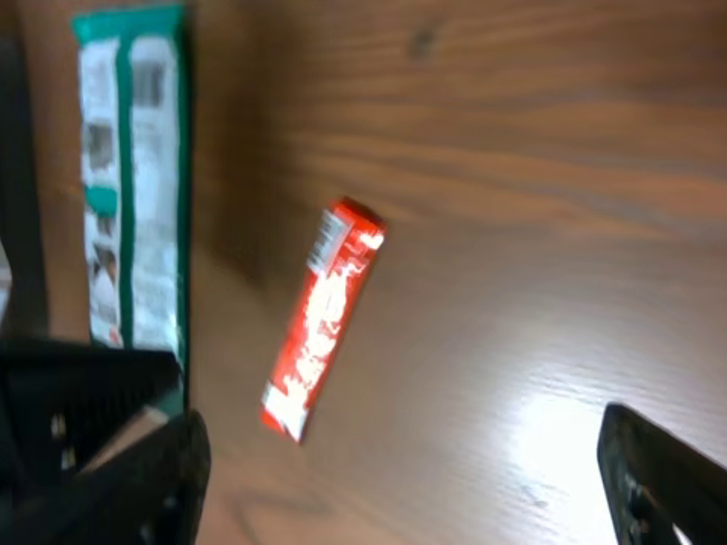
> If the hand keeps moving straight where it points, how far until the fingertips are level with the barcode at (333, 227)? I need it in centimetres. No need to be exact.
18
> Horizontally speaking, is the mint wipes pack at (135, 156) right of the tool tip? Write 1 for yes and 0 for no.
0
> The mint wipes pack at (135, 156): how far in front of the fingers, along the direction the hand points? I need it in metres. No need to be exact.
0.28
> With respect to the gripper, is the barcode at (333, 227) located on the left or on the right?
left
